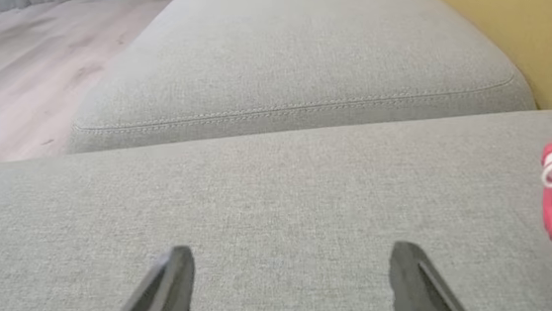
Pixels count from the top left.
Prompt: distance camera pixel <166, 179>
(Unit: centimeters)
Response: Approximately 32.7 cm.

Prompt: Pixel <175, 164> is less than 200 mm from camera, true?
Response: No

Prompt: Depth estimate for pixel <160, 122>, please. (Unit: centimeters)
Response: Pixel <160, 122> sits about 55.3 cm away.

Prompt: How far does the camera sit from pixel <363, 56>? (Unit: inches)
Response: 23.1 in.

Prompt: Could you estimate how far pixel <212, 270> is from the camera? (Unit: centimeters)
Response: The depth is 22.9 cm.

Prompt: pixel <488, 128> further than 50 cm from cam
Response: No

